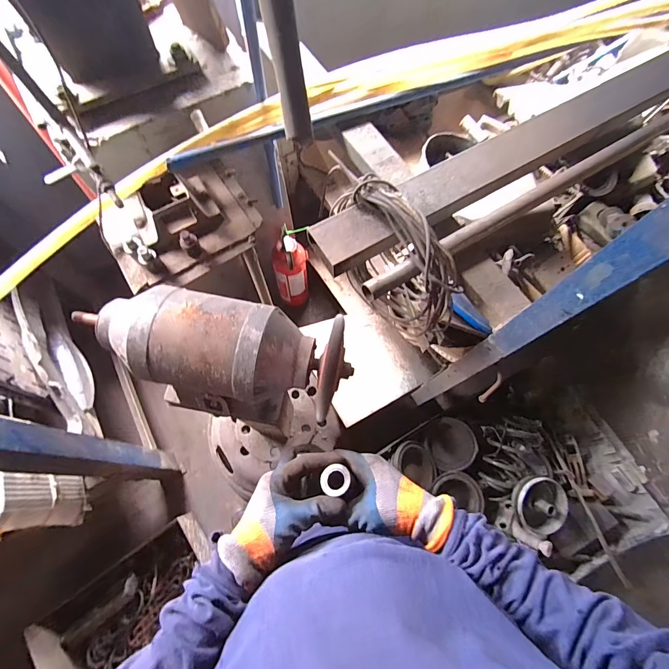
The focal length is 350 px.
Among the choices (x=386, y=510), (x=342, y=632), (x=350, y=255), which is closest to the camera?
(x=342, y=632)

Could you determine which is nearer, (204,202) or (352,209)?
(352,209)

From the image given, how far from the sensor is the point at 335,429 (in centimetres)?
118.2

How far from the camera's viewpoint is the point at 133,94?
840 millimetres

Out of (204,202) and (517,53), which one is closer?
(204,202)

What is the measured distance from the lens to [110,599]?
3.897ft

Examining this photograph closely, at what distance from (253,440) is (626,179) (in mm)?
1652

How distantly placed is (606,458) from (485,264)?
1151 mm

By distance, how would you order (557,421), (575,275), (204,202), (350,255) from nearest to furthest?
1. (575,275)
2. (350,255)
3. (204,202)
4. (557,421)

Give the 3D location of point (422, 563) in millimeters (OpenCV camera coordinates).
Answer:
(89, 233, 358)

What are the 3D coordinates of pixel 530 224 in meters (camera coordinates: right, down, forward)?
(0.660, -0.373, 1.189)

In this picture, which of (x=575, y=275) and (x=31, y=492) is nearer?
(x=575, y=275)

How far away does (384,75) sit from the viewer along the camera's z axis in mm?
1025

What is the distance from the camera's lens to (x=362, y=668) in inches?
9.87

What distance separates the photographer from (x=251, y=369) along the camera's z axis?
39.9 centimetres

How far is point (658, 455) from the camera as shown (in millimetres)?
1481

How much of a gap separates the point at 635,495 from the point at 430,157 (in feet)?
4.787

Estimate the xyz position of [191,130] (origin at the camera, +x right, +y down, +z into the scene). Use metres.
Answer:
(-0.339, -0.486, 0.838)

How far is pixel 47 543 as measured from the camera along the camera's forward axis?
4.760 feet

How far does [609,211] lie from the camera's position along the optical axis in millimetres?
1322

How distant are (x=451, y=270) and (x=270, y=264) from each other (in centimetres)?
87.4

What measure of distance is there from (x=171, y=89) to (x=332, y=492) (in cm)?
98.9

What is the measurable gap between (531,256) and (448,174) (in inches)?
23.97
